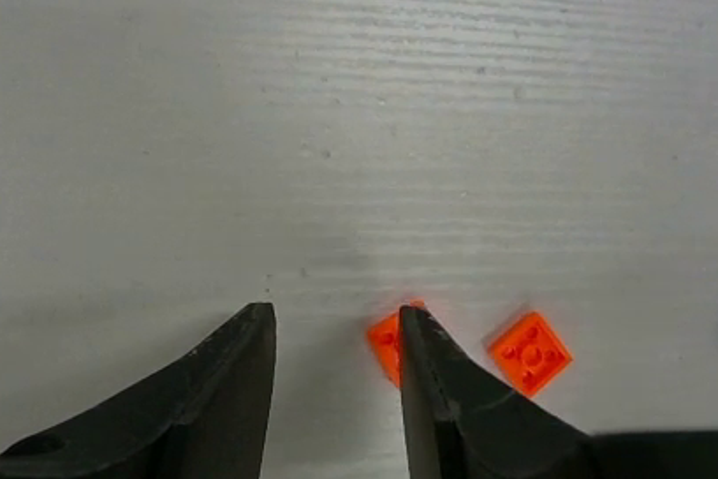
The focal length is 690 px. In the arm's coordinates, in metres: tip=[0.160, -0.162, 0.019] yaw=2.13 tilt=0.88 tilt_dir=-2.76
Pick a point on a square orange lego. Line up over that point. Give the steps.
Square orange lego: pixel (530, 351)
Going straight down, the gripper lands at: (333, 308)
Gap right in the picture ~ 0.050 m
Gap up in the picture ~ -0.012 m
Picture right, in the arm's axes = (cos(yaw), sin(yaw)) = (cos(2.13), sin(2.13)) = (-0.531, 0.848)
Picture up, in the arm's axes = (-sin(yaw), cos(yaw)) = (-0.848, -0.531)
Move = gap right * picture right + gap up * picture up = 0.050 * (-0.531, 0.848) + (-0.012) * (-0.848, -0.531) = (-0.016, 0.049) m
Goal = tip + move = (0.160, -0.162) + (-0.016, 0.049) = (0.144, -0.113) m
Distance to move = sqrt((-0.016)**2 + 0.049**2) = 0.052 m
Already lined up (within 0.02 m)? 0.052 >= 0.02, so no
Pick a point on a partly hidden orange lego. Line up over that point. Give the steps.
Partly hidden orange lego: pixel (384, 340)
Going straight down, the gripper lands at: (333, 308)
Gap right in the picture ~ 0.011 m
Gap up in the picture ~ -0.008 m
Picture right, in the arm's axes = (cos(yaw), sin(yaw)) = (cos(2.13), sin(2.13)) = (-0.531, 0.848)
Picture up, in the arm's axes = (-sin(yaw), cos(yaw)) = (-0.848, -0.531)
Move = gap right * picture right + gap up * picture up = 0.011 * (-0.531, 0.848) + (-0.008) * (-0.848, -0.531) = (0.001, 0.014) m
Goal = tip + move = (0.160, -0.162) + (0.001, 0.014) = (0.161, -0.148) m
Distance to move = sqrt(0.001**2 + 0.014**2) = 0.014 m
Already lined up (within 0.02 m)? 0.014 < 0.02, so yes
